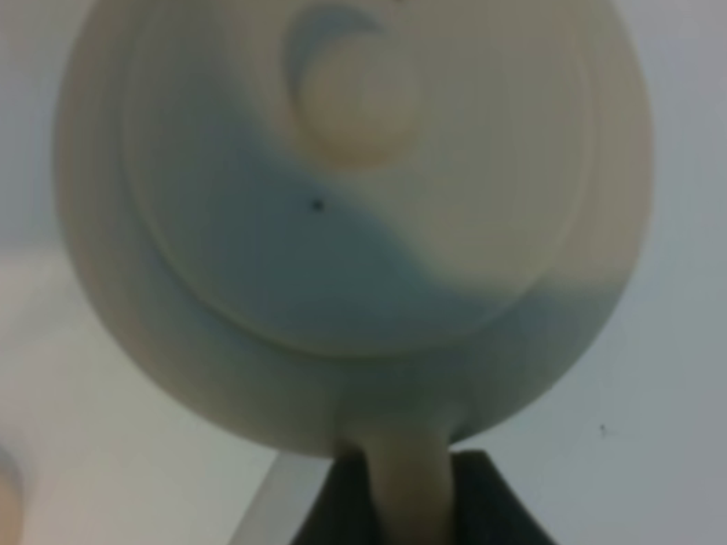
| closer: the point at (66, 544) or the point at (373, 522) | The point at (373, 522). |
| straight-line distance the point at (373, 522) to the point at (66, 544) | 10 in. |
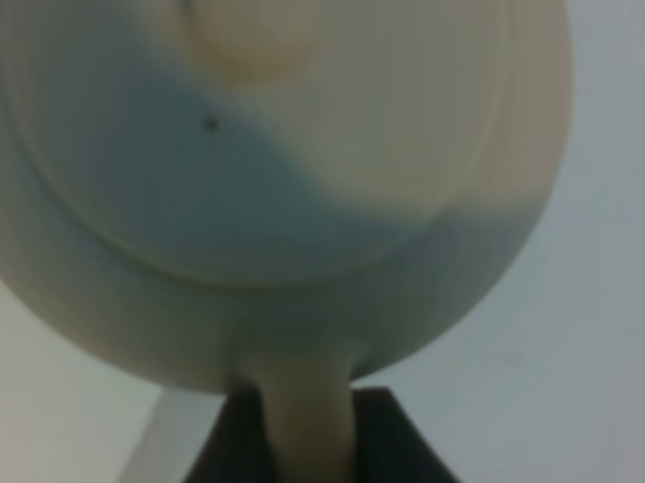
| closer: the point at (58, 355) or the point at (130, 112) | The point at (130, 112). |
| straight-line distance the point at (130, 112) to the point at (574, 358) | 11 in. |
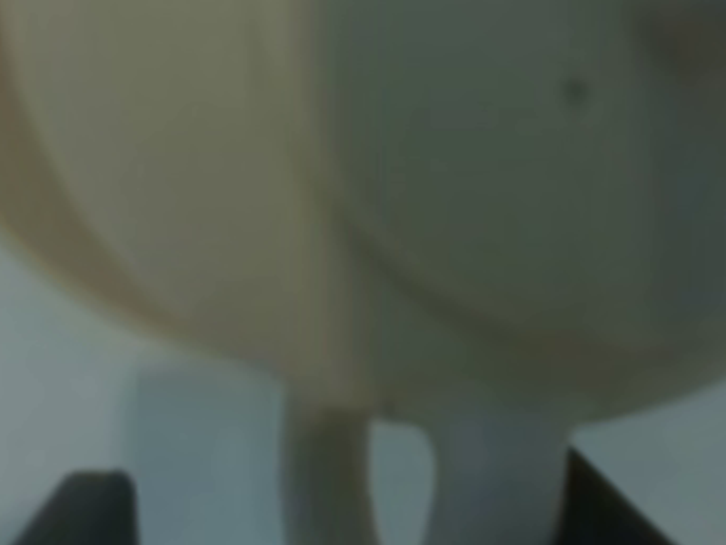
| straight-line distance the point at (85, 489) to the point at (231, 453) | 2 in. |
